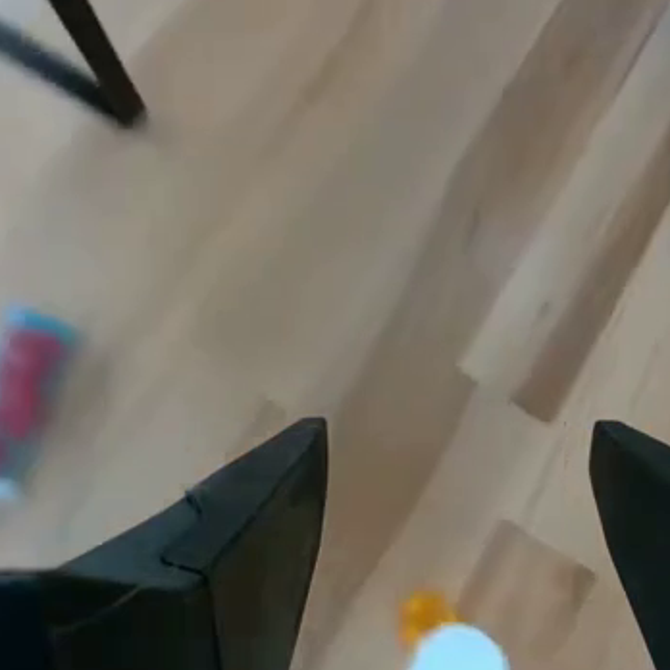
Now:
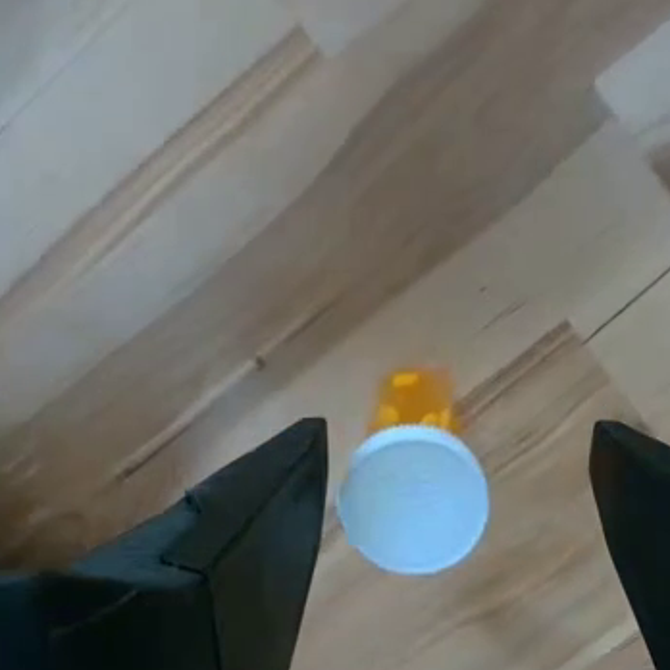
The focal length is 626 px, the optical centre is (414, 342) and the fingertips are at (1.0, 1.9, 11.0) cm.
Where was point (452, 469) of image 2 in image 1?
[477, 643]
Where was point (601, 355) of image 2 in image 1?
[534, 532]
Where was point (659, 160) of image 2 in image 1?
[517, 398]
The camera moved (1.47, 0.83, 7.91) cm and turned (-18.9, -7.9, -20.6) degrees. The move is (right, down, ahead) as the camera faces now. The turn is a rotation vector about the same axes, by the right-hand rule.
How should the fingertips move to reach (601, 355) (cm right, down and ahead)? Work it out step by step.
Match in image 1: (534, 532)
Lens distortion: small, but the shift is too small to rely on once the turn is undone
Estimated depth ≈ 17.0 cm
Right of the camera = (x - centre x) × depth / focal length = (601 - 414) × 17.0 / 626 = 5.1 cm
Down from the camera = (y - centre y) × depth / focal length = (355 - 342) × 17.0 / 626 = 0.4 cm
From the fingertips = (right, down, depth) - fingertips = (5.1, 0.4, 17.0) - (1.0, 1.9, 11.0) = (4.1, -1.5, 6.0) cm
Is that point where the fingertips would close? no
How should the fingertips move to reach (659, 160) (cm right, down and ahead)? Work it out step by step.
Match in image 1: (517, 398)
Lens distortion: small
Without the rotation = (517, 398) rotated by (18.9, 7.9, 20.6) degrees = (620, 242)
Parallax in y = 242 - 160 = 82 px
Pixels from centre = 242 - 342 = -100 px
Depth = (focal length × move down - pixels from centre × move ahead) / parallax = (626 × 0.83 - (-100) × 7.91) / 82 = (519.58 - (-791)) / 82 = 1310.58 / 82 = 16.0 cm
Right of the camera = (x - centre x) × depth / focal length = (659 - 414) × 16.0 / 626 = 6.3 cm
Down from the camera = (y - centre y) × depth / focal length = (160 - 342) × 16.0 / 626 = -4.7 cm
From the fingertips = (right, down, depth) - fingertips = (6.3, -4.7, 16.0) - (1.0, 1.9, 11.0) = (5.3, -6.6, 5.0) cm
Is that point where the fingertips would close? no
